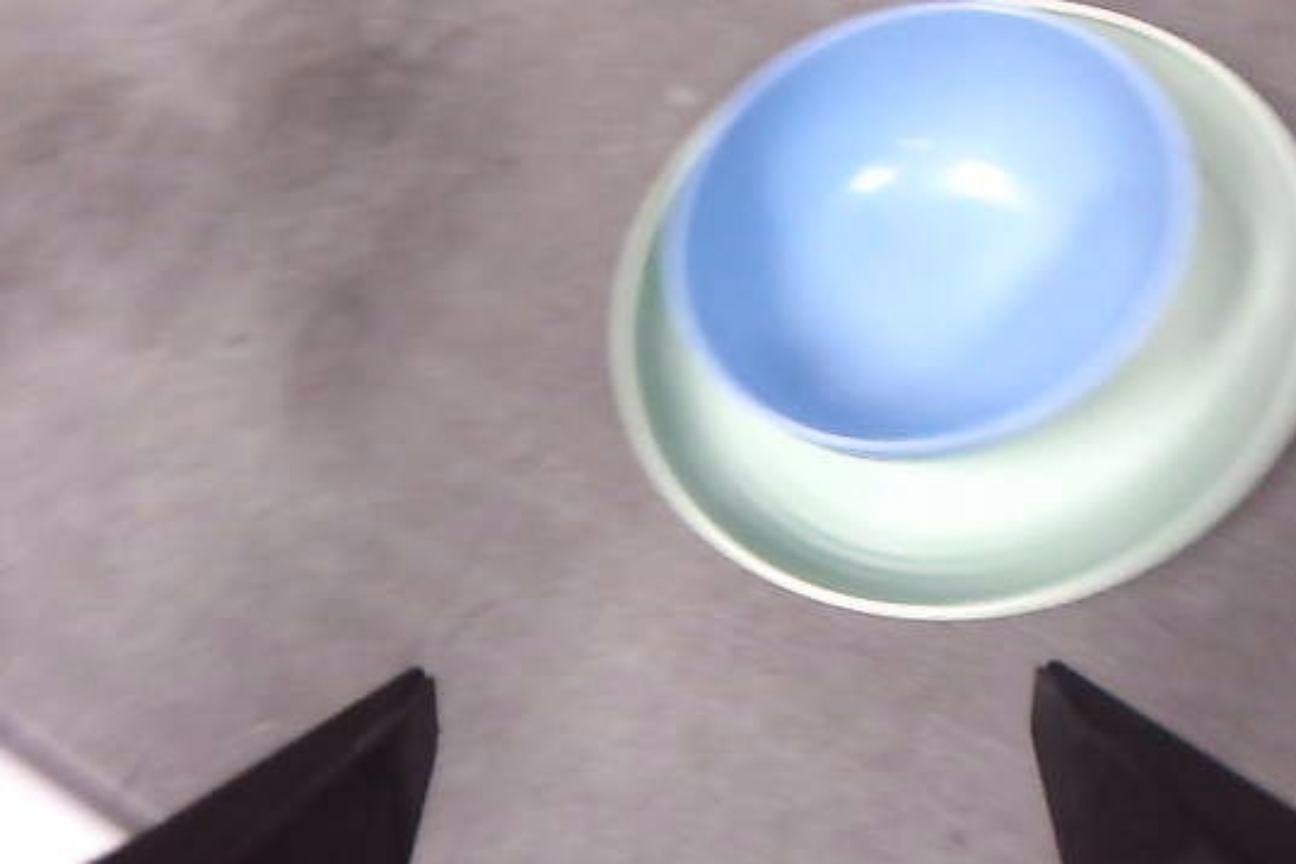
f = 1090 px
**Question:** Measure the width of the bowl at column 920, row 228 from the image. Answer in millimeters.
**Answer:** It's about 136 mm across.

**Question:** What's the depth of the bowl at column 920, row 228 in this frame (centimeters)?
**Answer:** It's roughly 36.0 cm from the lens.

